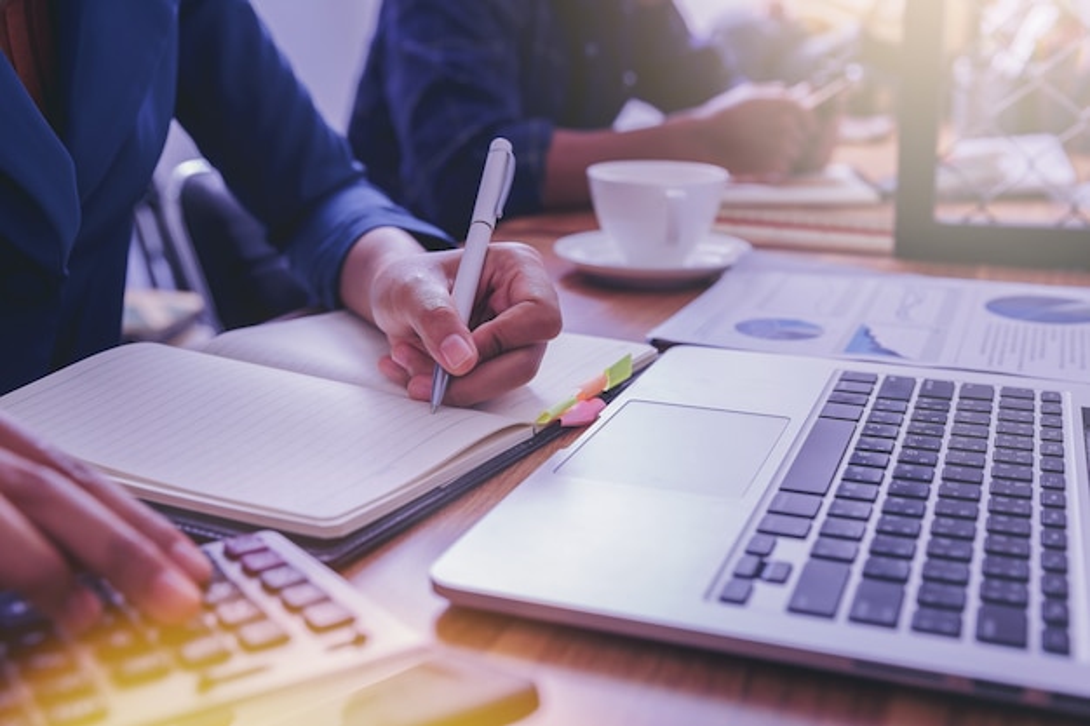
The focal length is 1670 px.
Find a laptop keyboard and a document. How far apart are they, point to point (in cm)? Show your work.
Laptop keyboard: pixel (925, 514), depth ≈ 65.8 cm
Document: pixel (890, 319), depth ≈ 93.3 cm
Gap across the image ≈ 9.5 cm
Depth gap = 93.3 - 65.8 = 27.5 cm
Total distance = √(gap across the image² + depth gap²) = √(9.5² + 27.5²) = 29.1 cm
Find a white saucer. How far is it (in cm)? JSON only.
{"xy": [624, 274], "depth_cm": 103.0}
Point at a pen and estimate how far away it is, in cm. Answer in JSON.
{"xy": [477, 239], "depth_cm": 84.8}
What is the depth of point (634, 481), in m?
0.699
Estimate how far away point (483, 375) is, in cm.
78.4
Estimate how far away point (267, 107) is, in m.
1.091
